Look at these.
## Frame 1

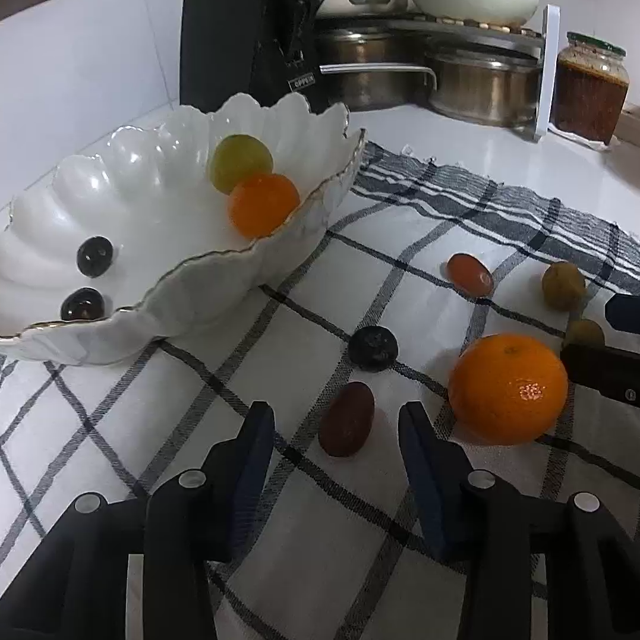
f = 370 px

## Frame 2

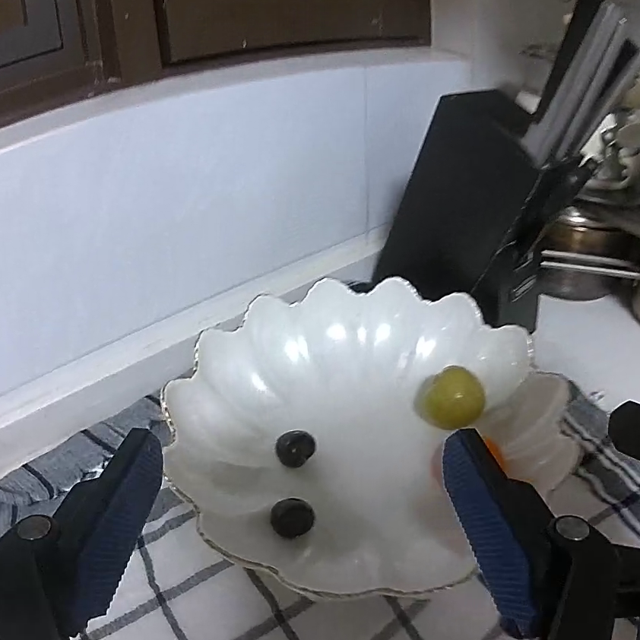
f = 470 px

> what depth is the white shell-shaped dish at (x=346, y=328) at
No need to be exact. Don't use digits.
forty-one centimetres
